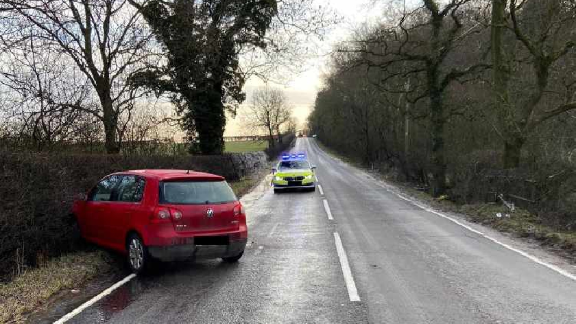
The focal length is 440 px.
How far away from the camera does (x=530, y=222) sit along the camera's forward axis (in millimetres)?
11922

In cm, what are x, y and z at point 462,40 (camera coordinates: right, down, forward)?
(756, -524, 1906)

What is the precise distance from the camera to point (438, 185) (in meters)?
21.2

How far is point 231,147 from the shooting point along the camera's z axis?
77000 millimetres

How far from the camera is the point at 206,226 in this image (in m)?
6.90

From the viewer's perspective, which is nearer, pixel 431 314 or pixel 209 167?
pixel 431 314

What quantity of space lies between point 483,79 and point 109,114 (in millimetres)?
15315

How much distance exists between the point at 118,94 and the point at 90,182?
20.1ft

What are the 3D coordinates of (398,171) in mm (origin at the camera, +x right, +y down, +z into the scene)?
(8226, 739, 32688)

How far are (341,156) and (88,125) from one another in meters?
61.7

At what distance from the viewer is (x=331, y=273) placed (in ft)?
22.4

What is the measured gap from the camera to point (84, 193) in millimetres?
8969

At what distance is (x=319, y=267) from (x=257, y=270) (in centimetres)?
101

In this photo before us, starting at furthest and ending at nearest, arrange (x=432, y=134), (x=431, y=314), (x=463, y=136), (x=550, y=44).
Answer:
(x=463, y=136) → (x=432, y=134) → (x=550, y=44) → (x=431, y=314)

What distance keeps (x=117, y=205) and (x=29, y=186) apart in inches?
52.1

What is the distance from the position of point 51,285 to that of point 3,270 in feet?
4.07

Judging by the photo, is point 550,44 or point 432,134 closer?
point 550,44

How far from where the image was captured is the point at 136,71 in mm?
14656

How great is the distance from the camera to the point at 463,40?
1883cm

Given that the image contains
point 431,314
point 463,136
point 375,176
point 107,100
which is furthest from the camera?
point 375,176

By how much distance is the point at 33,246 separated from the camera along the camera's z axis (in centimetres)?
719

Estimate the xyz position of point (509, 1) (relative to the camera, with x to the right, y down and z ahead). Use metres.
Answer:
(8.40, -6.11, 16.72)
